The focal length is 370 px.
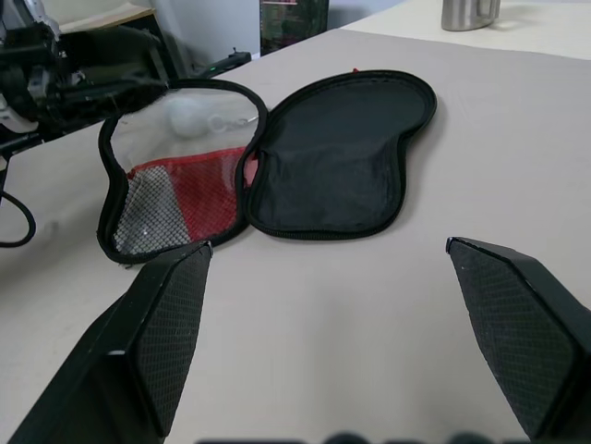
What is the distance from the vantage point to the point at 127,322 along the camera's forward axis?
6.3cm

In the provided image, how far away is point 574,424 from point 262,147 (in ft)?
1.095

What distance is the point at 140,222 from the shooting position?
31.6 centimetres

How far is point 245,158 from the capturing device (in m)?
0.344

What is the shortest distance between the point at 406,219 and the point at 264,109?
21.4 centimetres

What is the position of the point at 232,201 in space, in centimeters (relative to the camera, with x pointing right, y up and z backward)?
(-4.9, 1.7, -31.7)

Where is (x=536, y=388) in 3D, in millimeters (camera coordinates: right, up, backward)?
(46, -31, -66)

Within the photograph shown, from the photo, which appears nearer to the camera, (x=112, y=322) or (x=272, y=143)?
(x=112, y=322)

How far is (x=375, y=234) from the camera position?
0.262 m

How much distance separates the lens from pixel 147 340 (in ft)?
0.206

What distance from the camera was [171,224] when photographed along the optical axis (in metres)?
0.311

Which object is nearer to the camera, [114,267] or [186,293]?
[186,293]

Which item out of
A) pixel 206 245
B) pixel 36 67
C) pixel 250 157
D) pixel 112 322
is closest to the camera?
pixel 112 322

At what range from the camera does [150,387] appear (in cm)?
6.3

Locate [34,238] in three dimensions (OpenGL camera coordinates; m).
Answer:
(-0.251, -0.017, -0.358)

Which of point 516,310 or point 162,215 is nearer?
point 516,310

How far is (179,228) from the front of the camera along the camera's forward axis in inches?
12.07

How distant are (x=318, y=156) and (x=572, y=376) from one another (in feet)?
0.961

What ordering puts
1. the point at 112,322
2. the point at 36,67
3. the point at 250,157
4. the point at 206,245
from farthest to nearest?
the point at 250,157
the point at 36,67
the point at 206,245
the point at 112,322

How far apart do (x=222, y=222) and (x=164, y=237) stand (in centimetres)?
4.9

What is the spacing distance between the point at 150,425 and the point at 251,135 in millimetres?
385

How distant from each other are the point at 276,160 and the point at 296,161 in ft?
0.064

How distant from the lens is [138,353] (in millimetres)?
60
